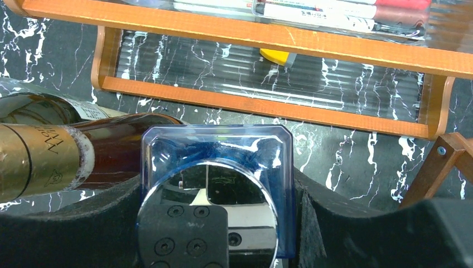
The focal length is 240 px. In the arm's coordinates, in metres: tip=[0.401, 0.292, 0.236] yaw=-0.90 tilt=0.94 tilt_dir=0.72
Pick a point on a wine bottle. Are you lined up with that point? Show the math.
Wine bottle: pixel (81, 156)
Going straight down, the gripper lands at: (224, 165)
Error right in the image ≈ -0.059 m
Error up in the image ≈ 0.007 m
Image right, in the arm's axes = (cos(yaw), sin(yaw)) = (cos(-0.90), sin(-0.90)) = (0.622, -0.783)
Image up, in the arm's axes = (-sin(yaw), cos(yaw)) = (0.783, 0.622)
Move = error right * image right + error up * image up = -0.059 * (0.622, -0.783) + 0.007 * (0.783, 0.622) = (-0.031, 0.051) m
New position = tip + move = (0.401, 0.292) + (-0.031, 0.051) = (0.370, 0.343) m
Distance to move = sqrt((-0.031)^2 + 0.051^2) = 0.060 m
Lined up (within 0.02 m)? 0.060 >= 0.02, so no
